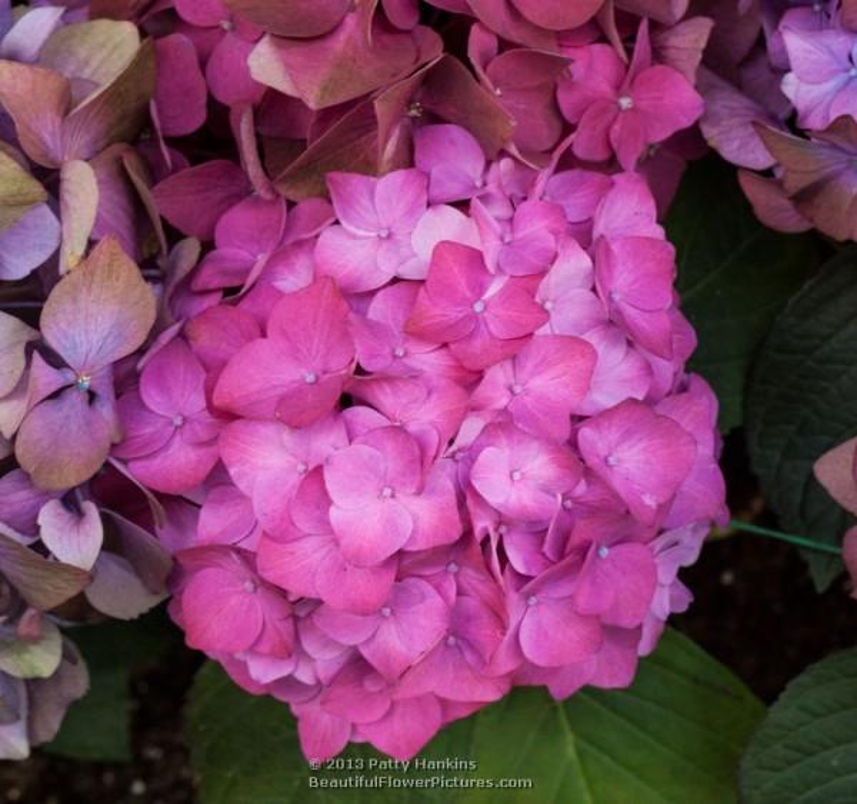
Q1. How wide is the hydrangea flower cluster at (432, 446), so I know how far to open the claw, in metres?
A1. Around 0.157 m, I'd say.

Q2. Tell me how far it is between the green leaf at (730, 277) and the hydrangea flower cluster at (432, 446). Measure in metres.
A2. Just about 0.179 m.

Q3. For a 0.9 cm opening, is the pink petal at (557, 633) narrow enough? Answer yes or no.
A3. No

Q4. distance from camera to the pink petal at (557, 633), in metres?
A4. Close to 0.510 m.

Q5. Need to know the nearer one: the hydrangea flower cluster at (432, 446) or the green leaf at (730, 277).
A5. The hydrangea flower cluster is nearer.

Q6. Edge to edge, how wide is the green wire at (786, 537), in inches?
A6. roughly 0.1 in

